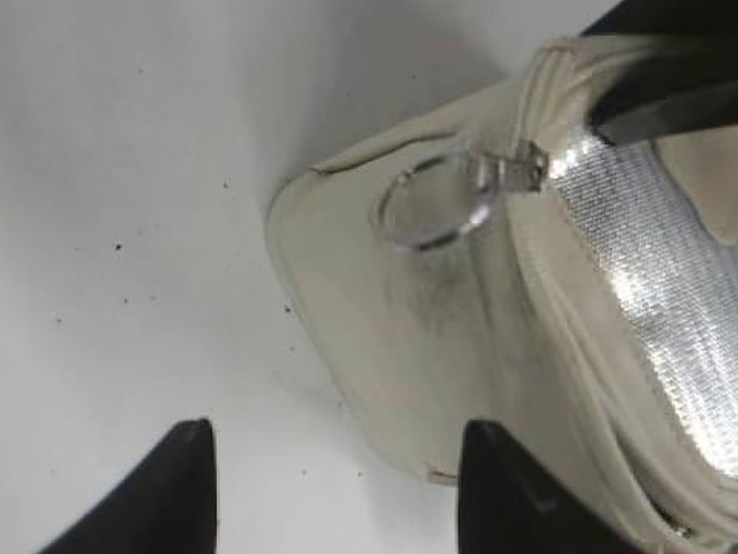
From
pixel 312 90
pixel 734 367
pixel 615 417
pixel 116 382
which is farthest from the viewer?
pixel 312 90

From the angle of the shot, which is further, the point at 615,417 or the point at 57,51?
the point at 57,51

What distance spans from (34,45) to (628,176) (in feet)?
0.623

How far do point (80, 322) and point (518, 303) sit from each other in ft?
0.475

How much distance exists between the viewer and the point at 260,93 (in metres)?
0.289

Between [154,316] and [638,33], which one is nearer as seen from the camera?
[638,33]

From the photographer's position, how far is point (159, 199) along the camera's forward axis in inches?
10.33

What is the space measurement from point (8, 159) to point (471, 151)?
5.90 inches

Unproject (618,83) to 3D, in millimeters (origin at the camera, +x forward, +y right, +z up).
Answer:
(187, 60, 47)

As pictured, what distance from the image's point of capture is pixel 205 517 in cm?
10.7

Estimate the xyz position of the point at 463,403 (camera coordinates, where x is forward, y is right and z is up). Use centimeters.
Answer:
(21.0, 2.6, -3.5)

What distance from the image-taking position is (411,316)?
21.5cm

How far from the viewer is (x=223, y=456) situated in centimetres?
26.5

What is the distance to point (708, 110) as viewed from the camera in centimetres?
19.0

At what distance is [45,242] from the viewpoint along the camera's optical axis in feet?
0.788

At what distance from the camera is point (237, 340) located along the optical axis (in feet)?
0.894

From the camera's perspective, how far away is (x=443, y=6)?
0.344 metres

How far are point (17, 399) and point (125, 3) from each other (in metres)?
0.141

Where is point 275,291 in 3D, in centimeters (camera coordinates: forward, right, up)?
(28.4, -3.5, -0.6)

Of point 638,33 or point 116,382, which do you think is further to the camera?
point 116,382

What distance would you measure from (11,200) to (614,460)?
19.2cm

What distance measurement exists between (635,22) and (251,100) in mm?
143

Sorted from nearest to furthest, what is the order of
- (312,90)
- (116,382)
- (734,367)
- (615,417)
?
(615,417)
(734,367)
(116,382)
(312,90)
